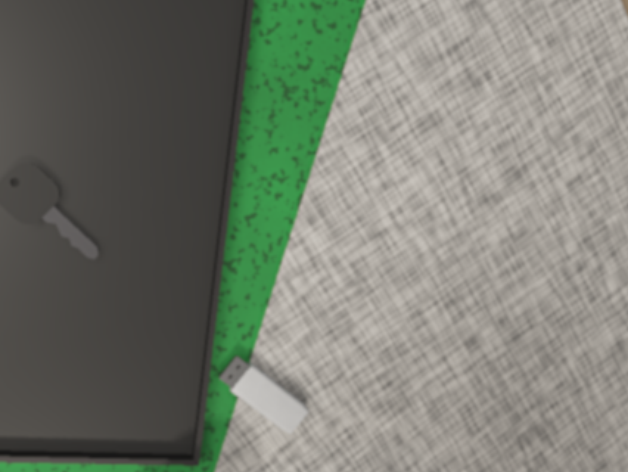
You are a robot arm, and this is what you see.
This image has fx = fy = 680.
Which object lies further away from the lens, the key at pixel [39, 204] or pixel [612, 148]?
Pixel [612, 148] is the farther one.
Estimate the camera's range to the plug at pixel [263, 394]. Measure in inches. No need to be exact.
Close to 13in.
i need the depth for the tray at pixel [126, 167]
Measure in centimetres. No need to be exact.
That's 31cm.
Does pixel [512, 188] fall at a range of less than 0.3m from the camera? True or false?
False.
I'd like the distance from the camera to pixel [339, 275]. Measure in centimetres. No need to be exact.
Around 35cm.
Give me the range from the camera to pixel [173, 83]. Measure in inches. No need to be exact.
The depth is 12in.
